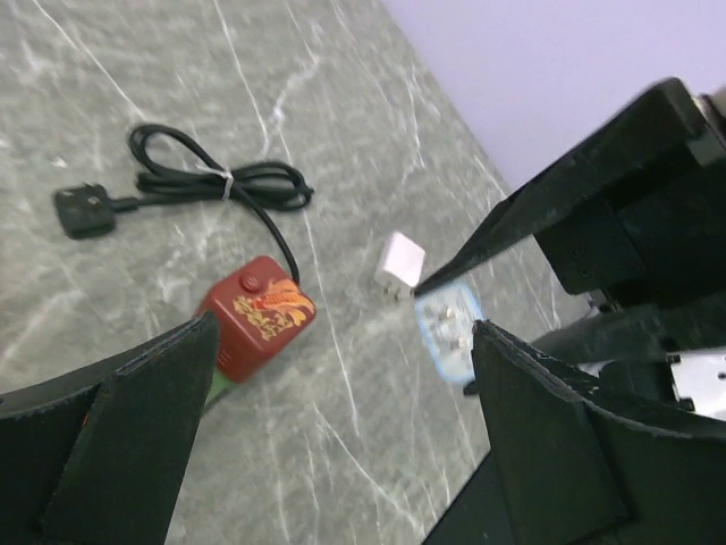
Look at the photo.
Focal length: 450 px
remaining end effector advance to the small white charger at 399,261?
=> ~0.230 metres
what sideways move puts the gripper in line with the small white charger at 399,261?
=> right 0.043 metres
